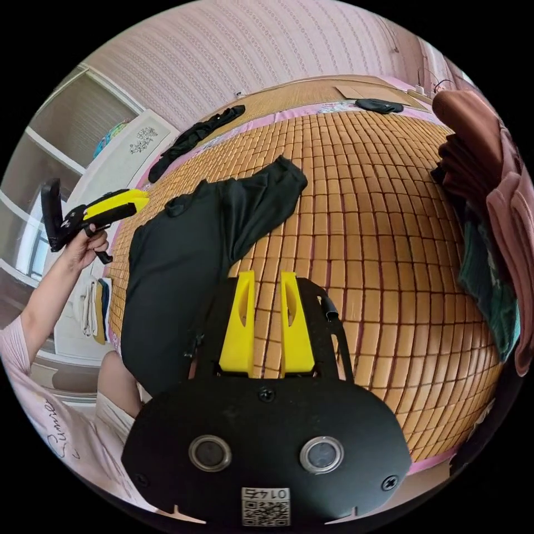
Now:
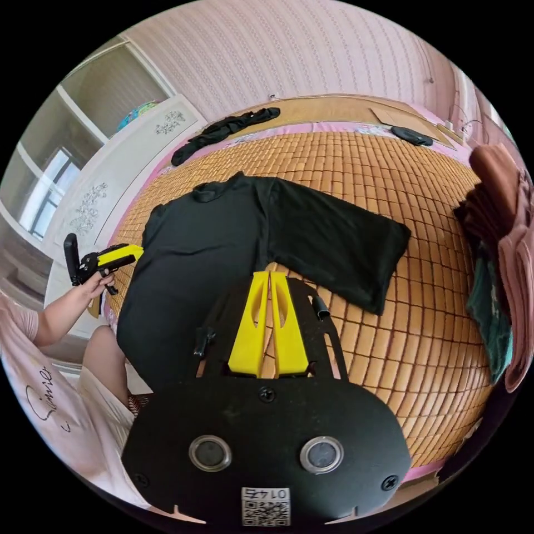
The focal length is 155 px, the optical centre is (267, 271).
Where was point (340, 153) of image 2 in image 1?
[300, 139]
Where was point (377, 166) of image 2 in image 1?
[339, 143]
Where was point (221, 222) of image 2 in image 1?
[191, 233]
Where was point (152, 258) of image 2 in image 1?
[140, 278]
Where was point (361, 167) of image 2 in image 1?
[322, 148]
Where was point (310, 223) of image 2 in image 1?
[269, 218]
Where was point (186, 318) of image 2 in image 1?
[172, 329]
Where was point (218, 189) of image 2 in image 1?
[186, 202]
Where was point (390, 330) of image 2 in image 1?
[362, 320]
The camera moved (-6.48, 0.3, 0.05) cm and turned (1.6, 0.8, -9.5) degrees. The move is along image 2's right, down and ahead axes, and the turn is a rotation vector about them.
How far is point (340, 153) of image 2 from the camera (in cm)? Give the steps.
In image 1: (300, 139)
Lens distortion: too large to triangulate
Depth by eye ≈ 32.7 cm
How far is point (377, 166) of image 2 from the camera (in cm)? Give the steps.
In image 1: (339, 143)
Lens distortion: too large to triangulate
Depth by eye ≈ 27.3 cm
